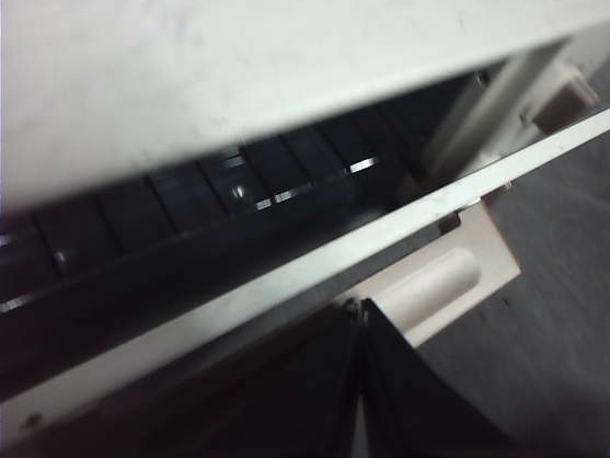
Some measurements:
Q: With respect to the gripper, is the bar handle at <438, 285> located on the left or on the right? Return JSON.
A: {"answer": "right"}
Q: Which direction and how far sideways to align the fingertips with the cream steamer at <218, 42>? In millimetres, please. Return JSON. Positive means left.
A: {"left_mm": 35}
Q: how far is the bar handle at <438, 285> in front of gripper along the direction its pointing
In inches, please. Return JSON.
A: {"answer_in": 2.3}
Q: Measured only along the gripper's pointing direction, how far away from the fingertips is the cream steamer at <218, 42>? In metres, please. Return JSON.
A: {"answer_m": 0.021}
